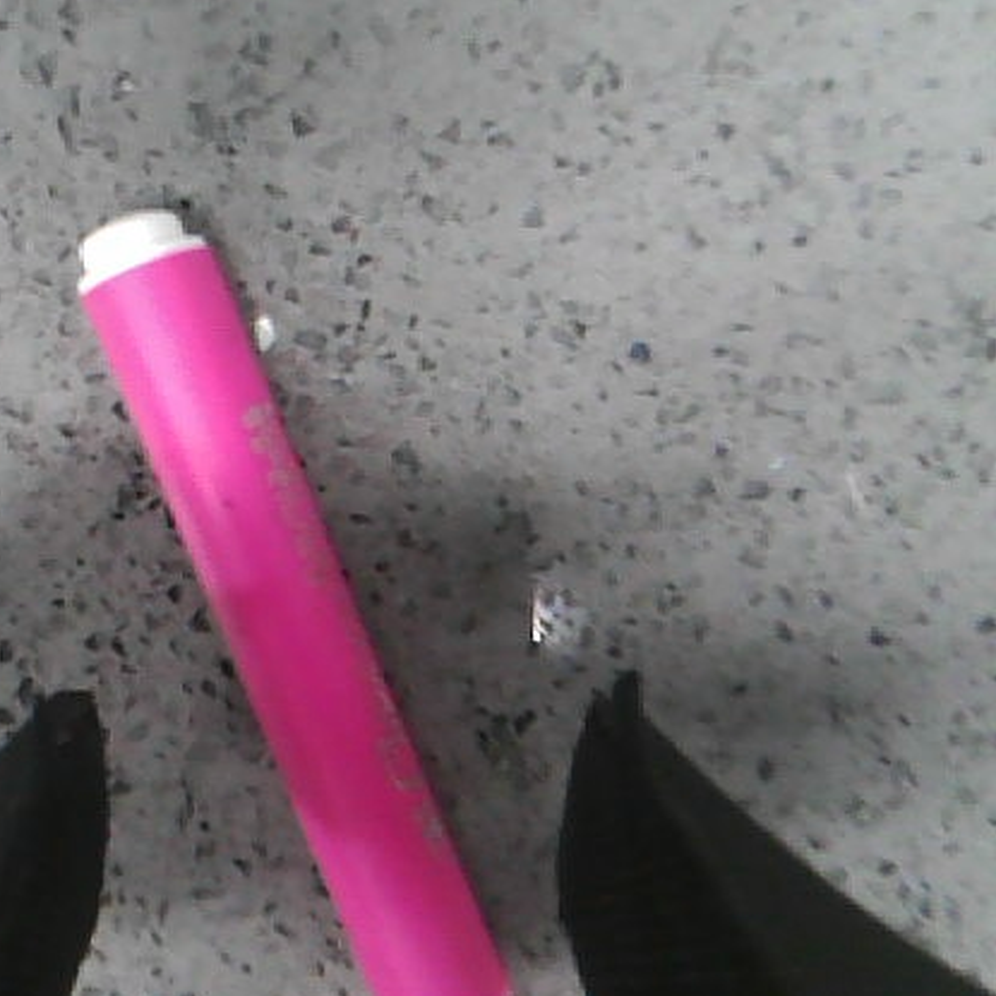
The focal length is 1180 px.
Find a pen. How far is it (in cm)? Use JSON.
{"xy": [157, 294], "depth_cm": 12.5}
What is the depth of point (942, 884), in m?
0.148
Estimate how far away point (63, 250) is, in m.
0.138
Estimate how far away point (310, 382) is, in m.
0.141
